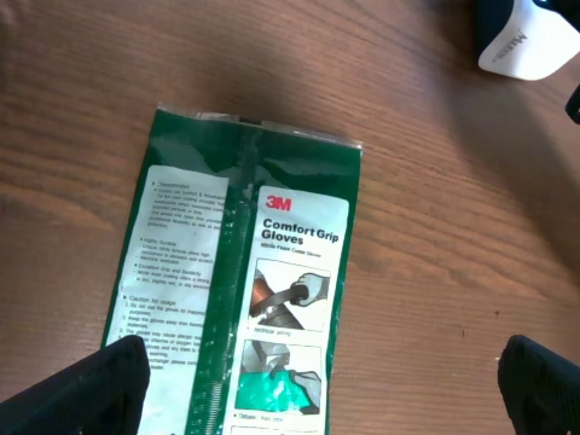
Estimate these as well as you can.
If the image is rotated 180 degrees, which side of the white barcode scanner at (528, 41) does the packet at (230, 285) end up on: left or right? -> right
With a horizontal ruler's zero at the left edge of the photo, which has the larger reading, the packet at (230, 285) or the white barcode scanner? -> the white barcode scanner
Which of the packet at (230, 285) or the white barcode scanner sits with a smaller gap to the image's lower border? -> the packet
